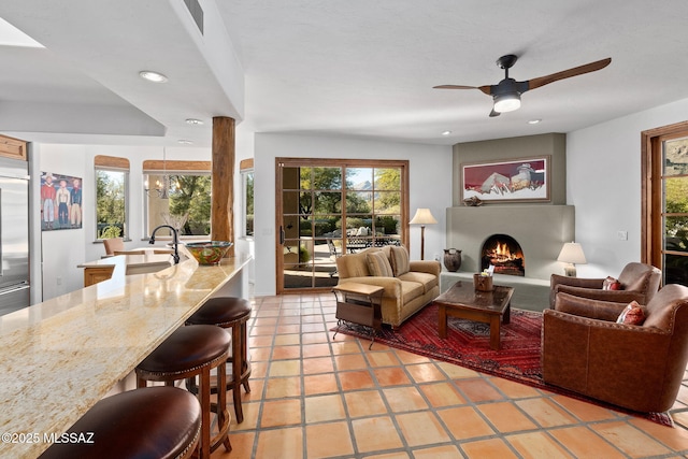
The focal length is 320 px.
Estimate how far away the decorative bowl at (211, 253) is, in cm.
247.7
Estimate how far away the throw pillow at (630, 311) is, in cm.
220.7
